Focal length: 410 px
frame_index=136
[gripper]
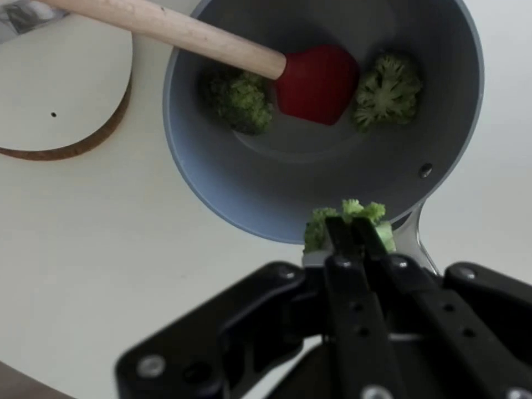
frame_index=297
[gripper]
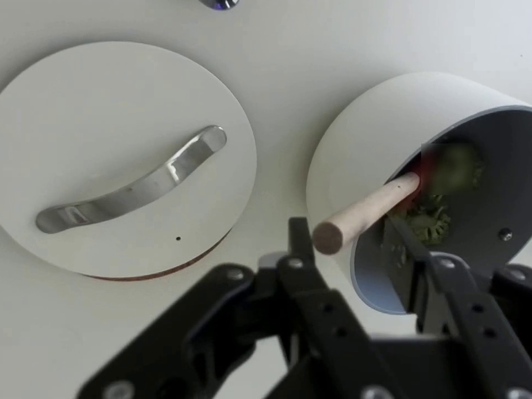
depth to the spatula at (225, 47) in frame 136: 232 millimeters.
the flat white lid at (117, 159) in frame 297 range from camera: 317 millimeters.
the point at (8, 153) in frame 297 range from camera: 290 millimeters.
